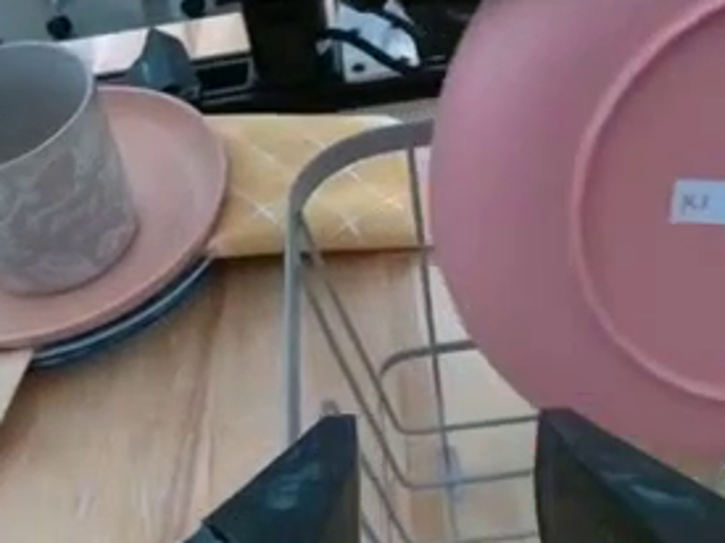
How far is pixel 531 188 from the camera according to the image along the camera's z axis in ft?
0.781

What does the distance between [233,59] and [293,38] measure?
86mm

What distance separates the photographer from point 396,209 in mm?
468

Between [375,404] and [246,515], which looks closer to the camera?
[246,515]

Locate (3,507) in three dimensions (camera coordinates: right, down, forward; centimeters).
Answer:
(-16.1, 10.6, 37.5)

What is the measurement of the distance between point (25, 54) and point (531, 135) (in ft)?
1.033

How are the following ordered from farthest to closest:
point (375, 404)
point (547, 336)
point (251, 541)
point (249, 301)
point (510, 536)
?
point (249, 301) → point (375, 404) → point (510, 536) → point (547, 336) → point (251, 541)

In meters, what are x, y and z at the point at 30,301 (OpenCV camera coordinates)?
(-0.170, 0.016, 0.433)

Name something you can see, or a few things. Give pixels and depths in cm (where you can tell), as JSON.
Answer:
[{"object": "blue-green plate", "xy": [122, 333], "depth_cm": 42.5}, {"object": "small grey mug", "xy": [6, 159]}]

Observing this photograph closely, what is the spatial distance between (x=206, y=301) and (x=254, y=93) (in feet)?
0.616

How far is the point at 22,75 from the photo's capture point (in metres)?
0.446

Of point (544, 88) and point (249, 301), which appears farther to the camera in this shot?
point (249, 301)

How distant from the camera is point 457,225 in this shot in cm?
25.1

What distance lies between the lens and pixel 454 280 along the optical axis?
26.0cm

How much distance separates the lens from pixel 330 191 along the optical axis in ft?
1.554

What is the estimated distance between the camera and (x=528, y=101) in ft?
0.752

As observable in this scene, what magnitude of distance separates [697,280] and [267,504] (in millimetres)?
201

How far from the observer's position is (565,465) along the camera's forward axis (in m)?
0.091
